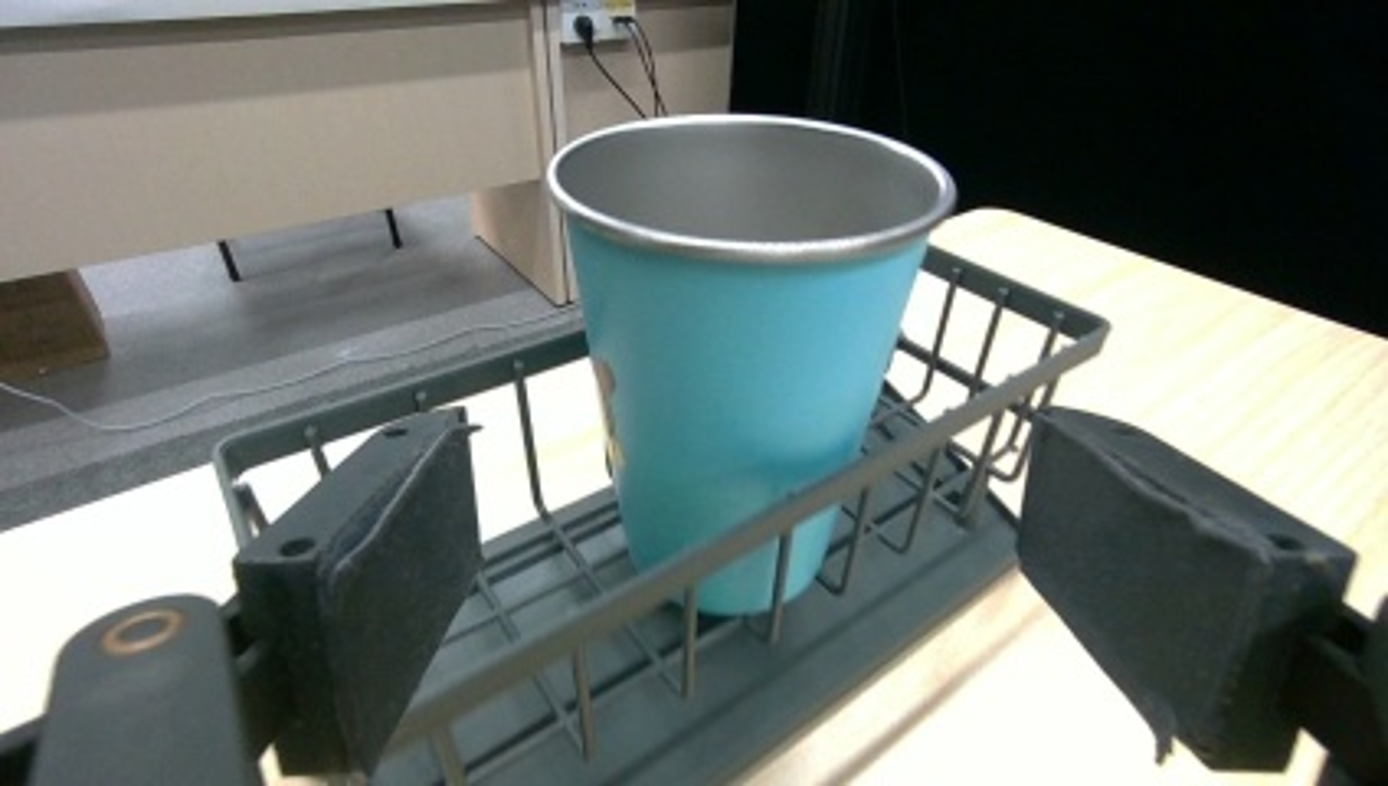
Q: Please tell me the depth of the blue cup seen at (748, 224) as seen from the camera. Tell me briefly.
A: About 20.5 cm from the camera.
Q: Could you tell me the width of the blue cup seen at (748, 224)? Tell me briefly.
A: 7.1 cm
